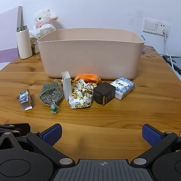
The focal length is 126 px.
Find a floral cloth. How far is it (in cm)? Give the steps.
Position in the image: (81, 97)
Endpoints: (72, 92), (93, 98)
Span in the image = √((93 - 72)² + (98 - 92)²) = 22 px
Real span ≈ 4.8 cm
Depth = focal length · real span / span in the image = 126 · 4.8 / 22 = 27.5 cm
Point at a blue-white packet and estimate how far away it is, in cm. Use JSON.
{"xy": [122, 87], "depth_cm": 29.3}
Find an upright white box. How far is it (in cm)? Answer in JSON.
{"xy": [66, 85], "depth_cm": 25.7}
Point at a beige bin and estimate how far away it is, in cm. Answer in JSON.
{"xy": [91, 53], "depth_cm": 29.2}
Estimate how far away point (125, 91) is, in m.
0.286
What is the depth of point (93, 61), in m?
0.307
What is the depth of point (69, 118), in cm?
24.2
